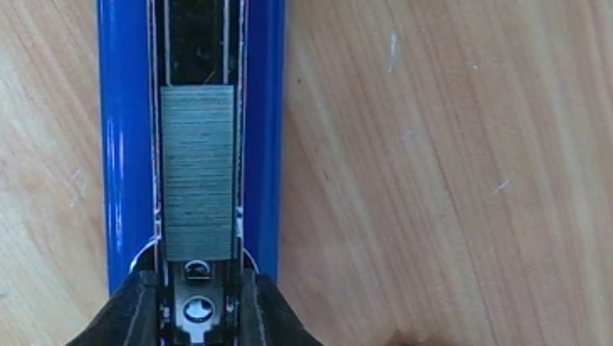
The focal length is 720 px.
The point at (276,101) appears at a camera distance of 13.9 cm.
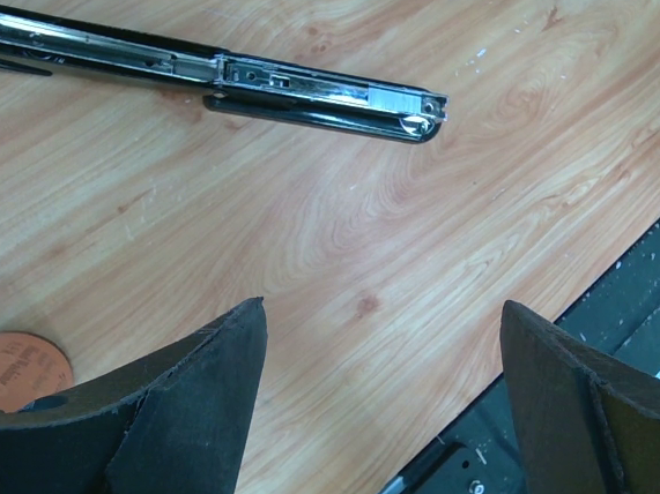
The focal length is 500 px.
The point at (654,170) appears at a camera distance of 41.6 cm.
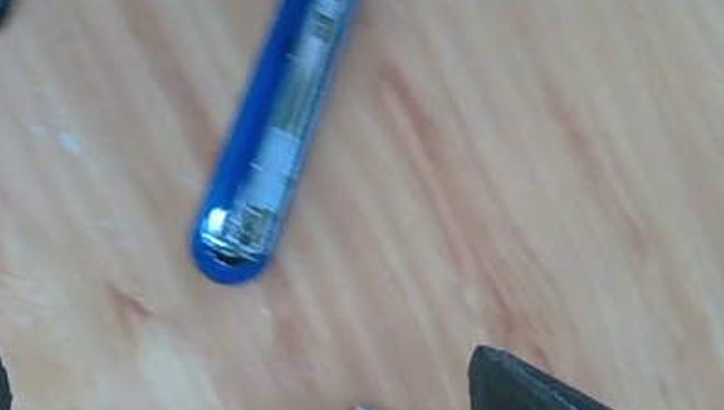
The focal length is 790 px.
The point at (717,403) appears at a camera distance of 44.7 cm.
